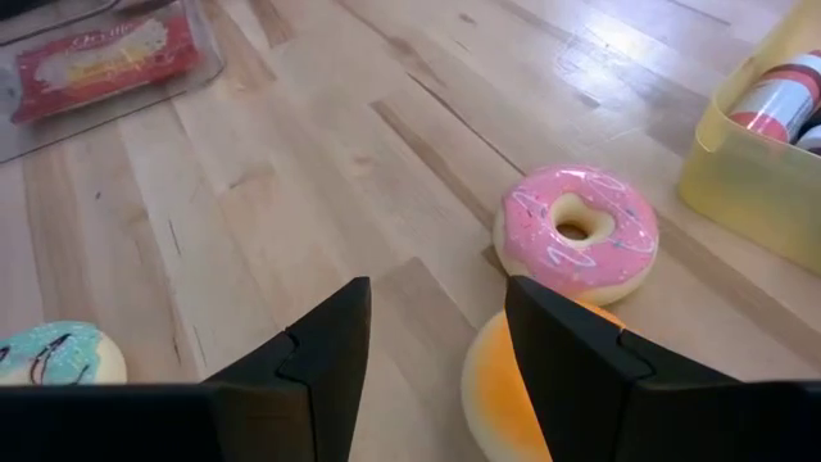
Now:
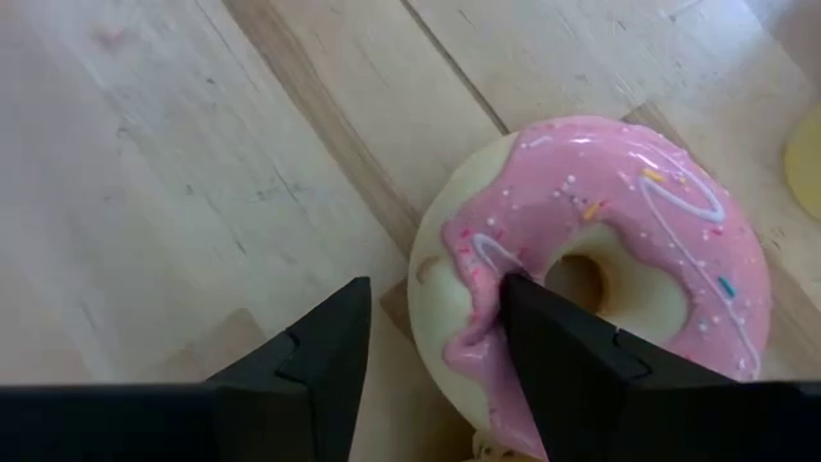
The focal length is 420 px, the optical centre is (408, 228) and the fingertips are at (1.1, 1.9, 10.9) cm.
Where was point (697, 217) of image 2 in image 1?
[613, 190]
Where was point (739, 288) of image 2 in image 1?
[636, 213]
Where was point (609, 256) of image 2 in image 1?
[581, 213]
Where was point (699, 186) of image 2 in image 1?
[612, 180]
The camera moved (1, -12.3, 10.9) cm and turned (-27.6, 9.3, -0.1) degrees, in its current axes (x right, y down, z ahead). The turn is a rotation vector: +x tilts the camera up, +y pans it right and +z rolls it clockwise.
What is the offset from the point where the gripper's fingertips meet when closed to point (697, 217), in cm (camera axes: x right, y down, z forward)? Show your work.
Match in image 1: (613, 190)
Lens distortion: small
With the camera's turn undone = (613, 190) rotated by (27.6, -9.3, 0.1) degrees = (561, -31)
Parallax in y = -31 - 217 = -248 px
Pixels from centre = -31 - 228 = -259 px
Depth = (focal length * move down - pixels from centre * move ahead) / parallax = (420 * (-12.3) - (-259) * 10.9) / (-248) = (-5166 - (-2823.1)) / (-248) = -2342.9 / (-248) = 9.4 cm
Right of the camera = (x - centre x) * depth / focal length = (697 - 408) * 9.4 / 420 = 6.5 cm
Down from the camera = (y - centre y) * depth / focal length = (217 - 228) * 9.4 / 420 = -0.2 cm
From the fingertips = (right, down, depth) - fingertips = (6.5, -0.2, 9.4) - (1.1, 1.9, 10.9) = (5.4, -2.1, -1.5) cm
Would closing now pinch that exact spot? no
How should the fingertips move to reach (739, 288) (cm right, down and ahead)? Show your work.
Match in image 1: (636, 213)
Lens distortion: small
With the camera's turn undone = (636, 213) rotated by (27.6, -9.3, 0.1) degrees = (579, -1)
Parallax in y = -1 - 288 = -289 px
Pixels from centre = -1 - 228 = -229 px
Depth = (focal length * move down - pixels from centre * move ahead) / parallax = (420 * (-12.3) - (-229) * 10.9) / (-289) = (-5166 - (-2496.1)) / (-289) = -2669.9 / (-289) = 9.2 cm
Right of the camera = (x - centre x) * depth / focal length = (739 - 408) * 9.2 / 420 = 7.3 cm
Down from the camera = (y - centre y) * depth / focal length = (288 - 228) * 9.2 / 420 = 1.3 cm
From the fingertips = (right, down, depth) - fingertips = (7.3, 1.3, 9.2) - (1.1, 1.9, 10.9) = (6.2, -0.6, -1.7) cm
Would closing now pinch that exact spot? no
